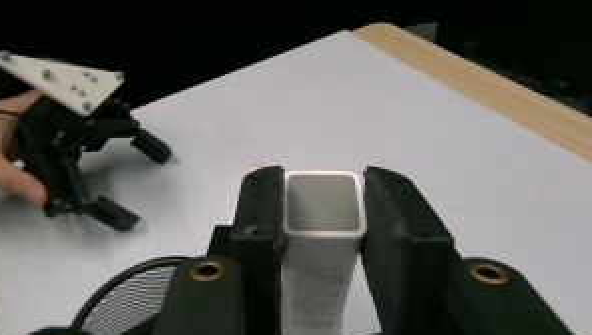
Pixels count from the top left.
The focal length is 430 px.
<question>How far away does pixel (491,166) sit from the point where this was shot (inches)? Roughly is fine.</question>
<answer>16 inches</answer>
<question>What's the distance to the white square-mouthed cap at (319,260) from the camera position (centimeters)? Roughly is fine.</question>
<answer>10 centimeters</answer>
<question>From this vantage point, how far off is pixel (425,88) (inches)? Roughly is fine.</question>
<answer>20 inches</answer>
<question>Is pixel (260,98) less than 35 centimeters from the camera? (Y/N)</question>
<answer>N</answer>
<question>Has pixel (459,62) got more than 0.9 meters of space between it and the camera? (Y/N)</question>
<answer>N</answer>
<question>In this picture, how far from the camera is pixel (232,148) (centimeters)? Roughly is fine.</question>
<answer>46 centimeters</answer>
